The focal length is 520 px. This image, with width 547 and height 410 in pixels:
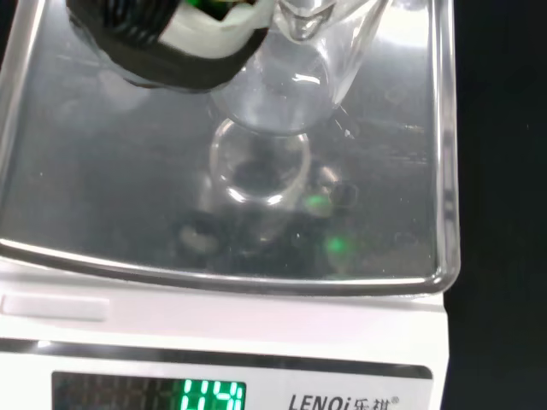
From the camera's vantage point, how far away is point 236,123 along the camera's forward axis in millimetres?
219

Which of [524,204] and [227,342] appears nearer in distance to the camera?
[227,342]

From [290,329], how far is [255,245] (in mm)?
37

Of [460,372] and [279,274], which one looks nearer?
[279,274]

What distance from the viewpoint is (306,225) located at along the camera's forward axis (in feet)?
0.69

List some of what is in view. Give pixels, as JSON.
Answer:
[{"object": "beaker", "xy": [282, 85]}]

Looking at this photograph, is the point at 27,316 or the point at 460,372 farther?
the point at 460,372

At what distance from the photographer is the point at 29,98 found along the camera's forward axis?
0.21m

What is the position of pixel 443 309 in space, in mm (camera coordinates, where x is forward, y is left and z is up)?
(221, -70, -44)

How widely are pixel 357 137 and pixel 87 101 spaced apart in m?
0.11

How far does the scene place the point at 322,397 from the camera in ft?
0.70

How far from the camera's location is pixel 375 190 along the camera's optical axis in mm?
217

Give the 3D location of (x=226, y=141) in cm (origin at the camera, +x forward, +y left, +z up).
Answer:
(21.7, 2.1, 2.7)

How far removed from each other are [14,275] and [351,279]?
132 millimetres

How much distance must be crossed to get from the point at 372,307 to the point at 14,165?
0.15 metres

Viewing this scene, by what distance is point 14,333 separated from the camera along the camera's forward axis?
0.666 ft

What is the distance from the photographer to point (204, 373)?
0.21 meters

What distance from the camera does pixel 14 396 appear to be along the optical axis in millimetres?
204
